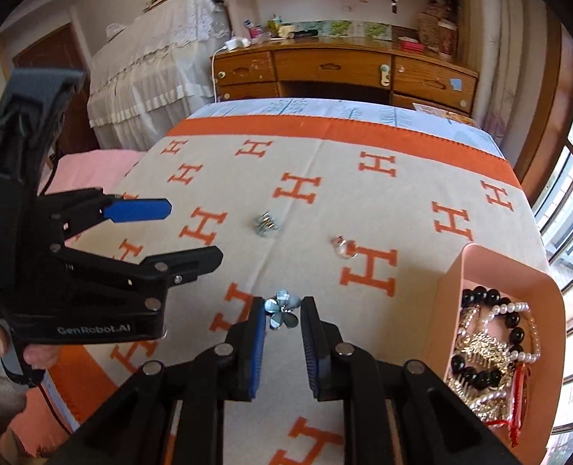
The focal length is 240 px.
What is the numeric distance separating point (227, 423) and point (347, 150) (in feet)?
1.06

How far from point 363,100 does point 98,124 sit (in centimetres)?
213.0

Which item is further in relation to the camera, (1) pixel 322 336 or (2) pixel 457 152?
(2) pixel 457 152

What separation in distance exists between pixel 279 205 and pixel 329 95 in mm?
899

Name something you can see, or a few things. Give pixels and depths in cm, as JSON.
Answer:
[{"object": "pink box", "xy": [475, 262], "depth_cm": 14.1}, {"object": "blue flower brooch", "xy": [282, 316], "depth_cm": 12.3}]

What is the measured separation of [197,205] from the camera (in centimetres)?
26.7

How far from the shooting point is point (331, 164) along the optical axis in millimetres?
280

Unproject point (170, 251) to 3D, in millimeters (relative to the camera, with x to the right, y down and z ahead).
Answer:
(-122, 19, 229)

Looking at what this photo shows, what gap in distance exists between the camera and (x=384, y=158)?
0.910 feet

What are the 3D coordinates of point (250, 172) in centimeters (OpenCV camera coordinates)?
(-4.5, -7.7, 29.1)

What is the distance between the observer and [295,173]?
0.912 ft

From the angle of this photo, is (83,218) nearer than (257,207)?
Yes

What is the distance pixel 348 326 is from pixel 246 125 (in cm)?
36.1

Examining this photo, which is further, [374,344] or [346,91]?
[346,91]

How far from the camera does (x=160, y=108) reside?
114.0 cm

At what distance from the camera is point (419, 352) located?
137 millimetres

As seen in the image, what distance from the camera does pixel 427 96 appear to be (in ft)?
2.24

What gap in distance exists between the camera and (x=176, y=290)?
197 millimetres
